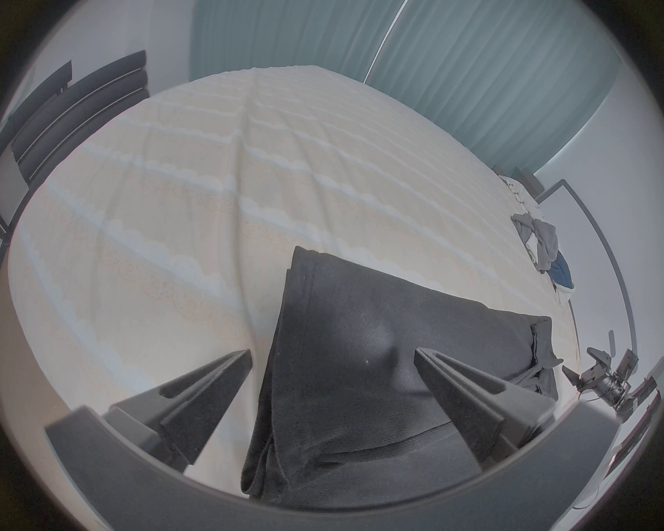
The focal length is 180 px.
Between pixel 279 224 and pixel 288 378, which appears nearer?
pixel 288 378

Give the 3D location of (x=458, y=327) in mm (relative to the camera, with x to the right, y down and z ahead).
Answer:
(117, 56, 138)

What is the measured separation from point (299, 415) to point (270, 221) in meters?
0.13

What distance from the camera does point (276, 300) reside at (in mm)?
113

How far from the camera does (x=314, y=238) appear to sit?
0.475ft

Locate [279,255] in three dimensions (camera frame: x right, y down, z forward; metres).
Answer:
(-0.037, -0.007, 0.128)

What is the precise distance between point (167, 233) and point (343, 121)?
0.34 meters

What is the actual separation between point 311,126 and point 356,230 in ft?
0.67

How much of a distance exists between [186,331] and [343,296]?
0.10 meters

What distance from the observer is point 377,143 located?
0.28m

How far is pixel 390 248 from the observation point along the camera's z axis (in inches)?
6.66

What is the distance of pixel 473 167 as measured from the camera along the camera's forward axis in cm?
58.3

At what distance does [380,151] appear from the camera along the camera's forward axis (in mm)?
268

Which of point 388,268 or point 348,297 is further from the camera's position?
point 388,268

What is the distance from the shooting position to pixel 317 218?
0.15m

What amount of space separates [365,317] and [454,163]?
0.60 m

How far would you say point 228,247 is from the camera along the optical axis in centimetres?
11.5

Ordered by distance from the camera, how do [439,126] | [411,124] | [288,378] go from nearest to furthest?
[288,378] < [411,124] < [439,126]

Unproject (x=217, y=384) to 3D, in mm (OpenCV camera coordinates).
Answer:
(-47, 49, 59)

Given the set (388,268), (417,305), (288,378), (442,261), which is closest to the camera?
(288,378)

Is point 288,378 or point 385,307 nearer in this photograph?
point 288,378

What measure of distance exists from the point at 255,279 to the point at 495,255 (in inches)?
15.46

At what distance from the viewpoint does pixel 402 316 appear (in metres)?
0.12
